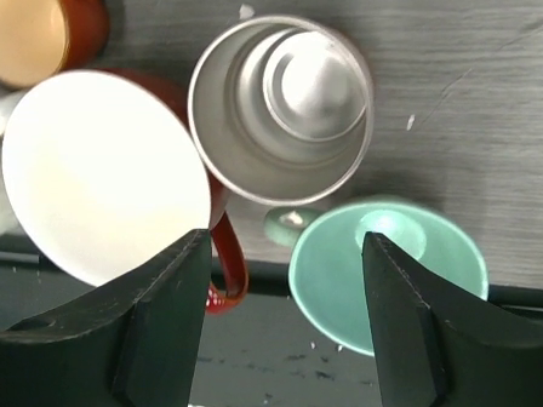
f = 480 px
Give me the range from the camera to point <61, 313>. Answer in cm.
about 8.2 cm
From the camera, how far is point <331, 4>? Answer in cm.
about 24.4 cm
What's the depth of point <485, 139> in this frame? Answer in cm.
about 24.7 cm
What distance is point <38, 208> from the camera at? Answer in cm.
about 25.0 cm
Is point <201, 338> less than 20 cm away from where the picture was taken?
no
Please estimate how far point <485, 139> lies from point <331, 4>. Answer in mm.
about 109 mm
